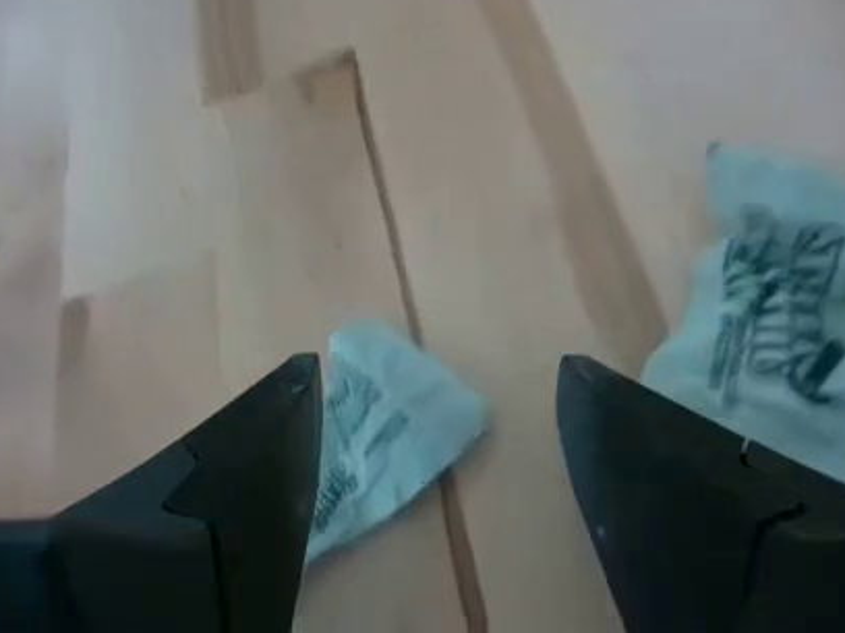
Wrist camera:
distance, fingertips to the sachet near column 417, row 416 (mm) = 10
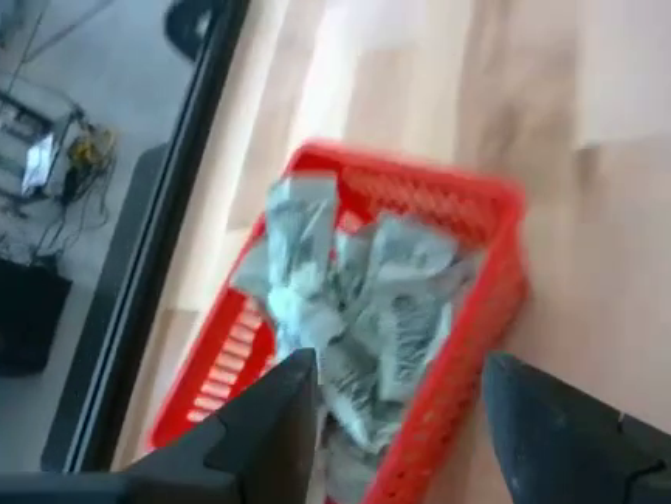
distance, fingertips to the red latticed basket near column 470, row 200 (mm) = 79
